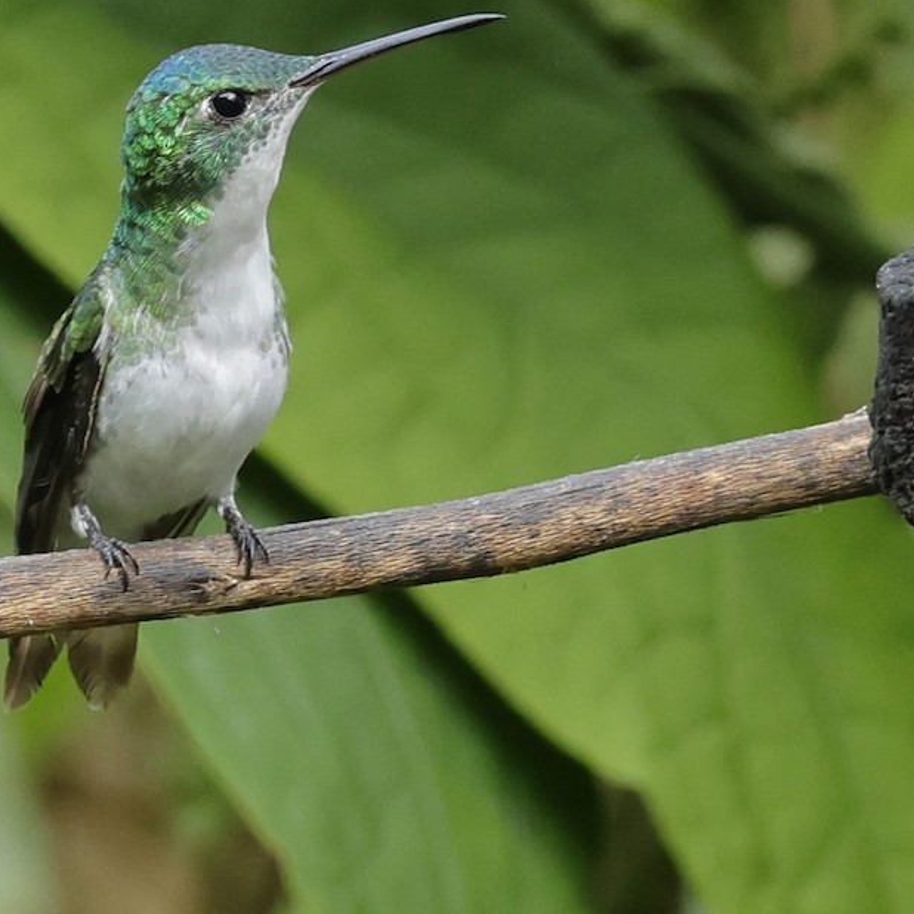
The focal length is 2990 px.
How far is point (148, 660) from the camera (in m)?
0.284
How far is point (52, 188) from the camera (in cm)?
31.5
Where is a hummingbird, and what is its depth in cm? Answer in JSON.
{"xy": [170, 334], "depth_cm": 28.4}
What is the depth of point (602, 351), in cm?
33.3
